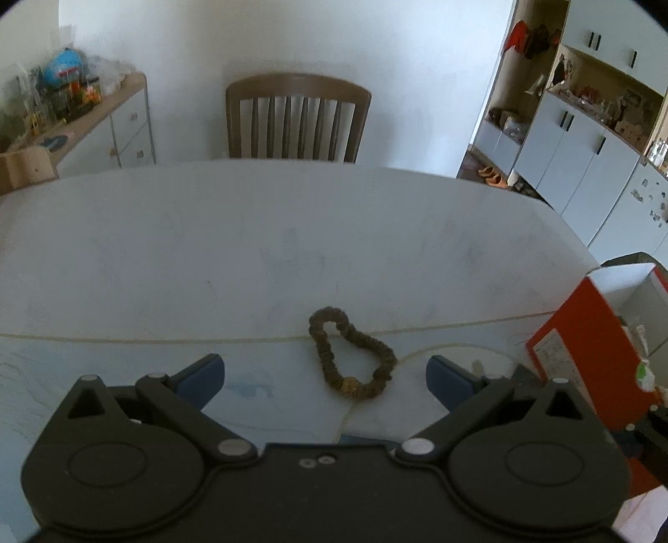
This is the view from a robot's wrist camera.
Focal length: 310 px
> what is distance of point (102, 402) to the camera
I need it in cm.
7
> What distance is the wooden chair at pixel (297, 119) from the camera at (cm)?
92
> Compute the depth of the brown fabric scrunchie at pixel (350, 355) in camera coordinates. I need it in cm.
25
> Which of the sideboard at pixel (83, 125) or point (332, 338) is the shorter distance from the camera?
point (332, 338)
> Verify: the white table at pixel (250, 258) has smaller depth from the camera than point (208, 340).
No.
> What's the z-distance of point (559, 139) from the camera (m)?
1.64
